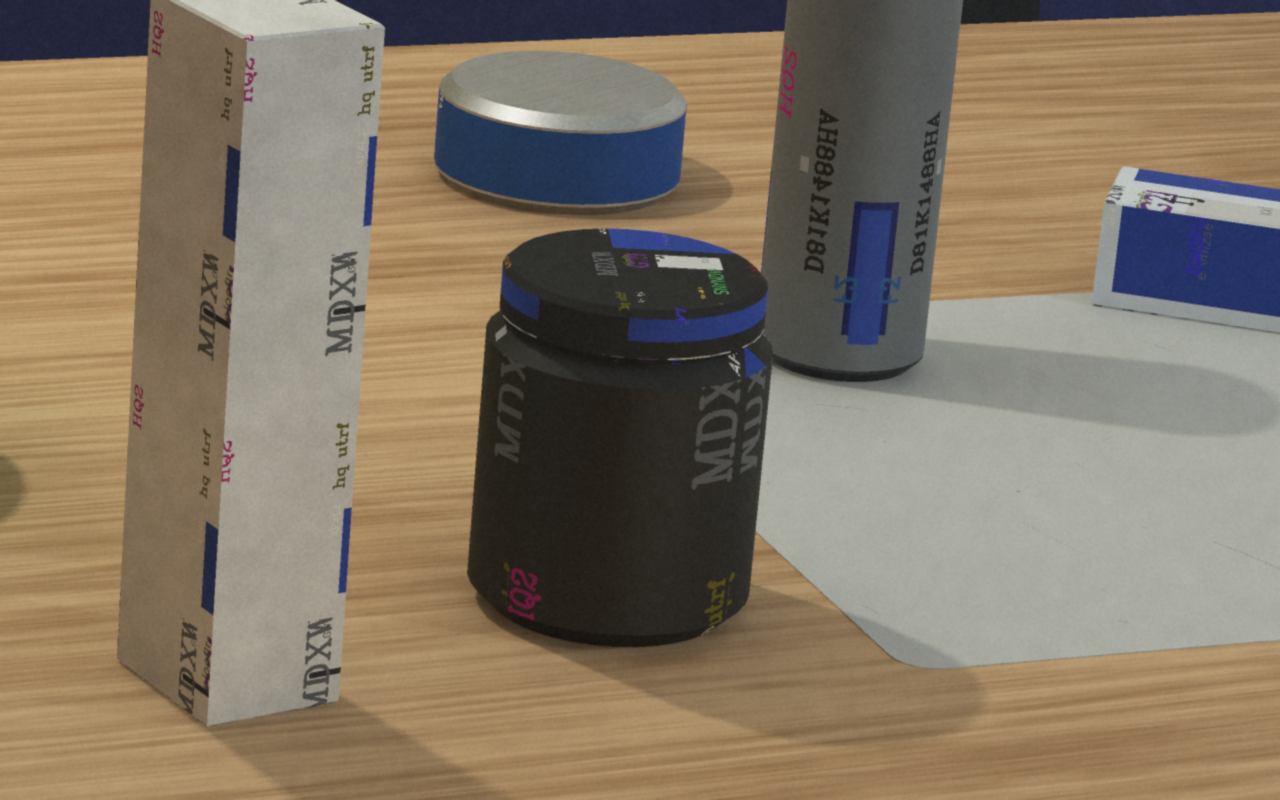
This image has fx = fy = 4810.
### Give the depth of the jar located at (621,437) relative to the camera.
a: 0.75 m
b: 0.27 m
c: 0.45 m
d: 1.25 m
d

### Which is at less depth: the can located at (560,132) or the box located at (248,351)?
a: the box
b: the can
a

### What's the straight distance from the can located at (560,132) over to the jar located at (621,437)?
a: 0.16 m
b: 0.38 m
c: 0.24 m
b

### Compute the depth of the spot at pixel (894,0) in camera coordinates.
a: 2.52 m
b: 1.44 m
b

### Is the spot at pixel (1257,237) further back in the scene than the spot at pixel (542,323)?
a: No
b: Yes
b

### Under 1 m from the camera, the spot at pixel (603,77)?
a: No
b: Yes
a

